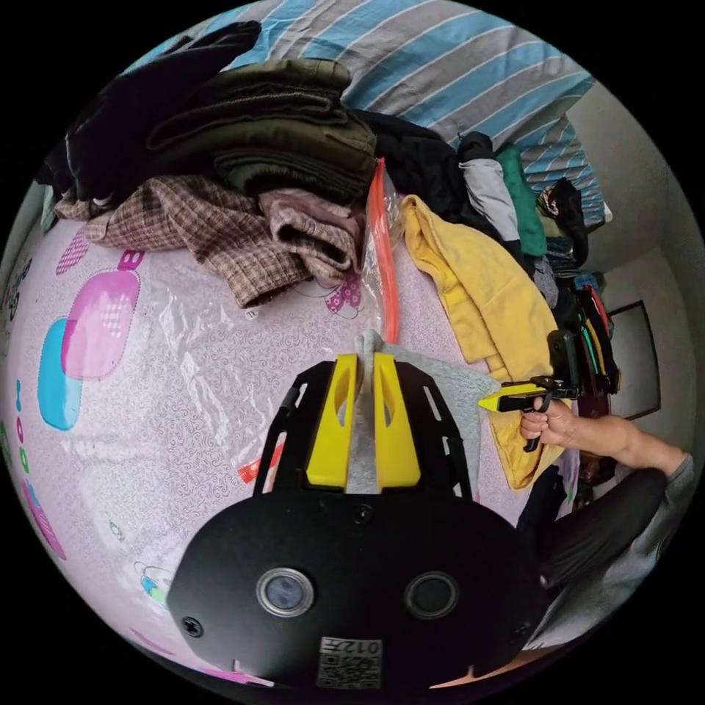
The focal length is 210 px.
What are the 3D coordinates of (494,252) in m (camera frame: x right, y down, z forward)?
(0.330, -0.252, 0.382)

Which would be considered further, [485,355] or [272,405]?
[485,355]

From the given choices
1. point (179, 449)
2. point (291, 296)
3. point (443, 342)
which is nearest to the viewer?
point (179, 449)

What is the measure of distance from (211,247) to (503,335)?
0.547 meters

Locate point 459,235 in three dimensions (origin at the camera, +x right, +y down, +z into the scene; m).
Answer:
(0.248, -0.295, 0.401)

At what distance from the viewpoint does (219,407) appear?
8.79 inches

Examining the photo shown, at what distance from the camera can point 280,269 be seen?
0.800 ft

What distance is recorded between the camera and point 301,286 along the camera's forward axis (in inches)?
11.91

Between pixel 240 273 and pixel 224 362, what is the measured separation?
11.5 cm

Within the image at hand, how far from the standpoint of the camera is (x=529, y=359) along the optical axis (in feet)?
1.172

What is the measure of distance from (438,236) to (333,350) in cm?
35.2

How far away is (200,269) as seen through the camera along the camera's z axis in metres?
0.248

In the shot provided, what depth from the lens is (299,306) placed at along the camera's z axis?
0.296 meters

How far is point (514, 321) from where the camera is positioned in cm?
36.1

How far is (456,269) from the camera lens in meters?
0.378

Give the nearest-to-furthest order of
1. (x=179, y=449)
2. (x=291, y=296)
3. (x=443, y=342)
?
(x=179, y=449)
(x=291, y=296)
(x=443, y=342)

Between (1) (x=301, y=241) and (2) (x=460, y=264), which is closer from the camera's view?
(1) (x=301, y=241)

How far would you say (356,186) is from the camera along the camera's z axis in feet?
0.983

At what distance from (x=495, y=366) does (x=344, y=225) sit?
0.423m

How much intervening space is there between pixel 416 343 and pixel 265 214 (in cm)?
32.1

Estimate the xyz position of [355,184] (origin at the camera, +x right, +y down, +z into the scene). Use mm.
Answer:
(1, -316, 294)

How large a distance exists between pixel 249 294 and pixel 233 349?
0.253ft
